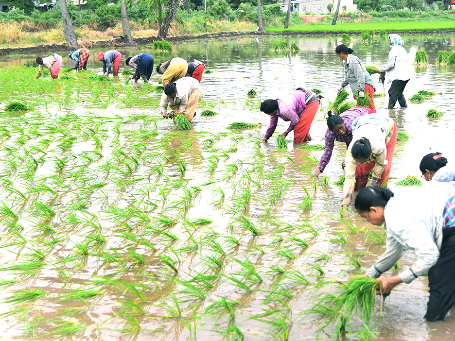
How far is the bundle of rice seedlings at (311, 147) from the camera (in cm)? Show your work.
Endpoints: (295, 148), (324, 149)
Actual size ≈ 36.8 cm
Size in pixels = √((324 − 295)² + (149 − 148)²) = 29 px
Focal length ≈ 450 px
Distance = focal length × actual size ÷ size in pixels = 450 × 36.8 ÷ 29 = 571.0 cm
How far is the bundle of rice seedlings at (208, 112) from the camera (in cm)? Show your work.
Endpoints: (200, 113), (217, 113)
Actual size ≈ 30.2 cm
Size in pixels = 217 − 200 = 17 px
Distance = focal length × actual size ÷ size in pixels = 450 × 30.2 ÷ 17 = 799.4 cm
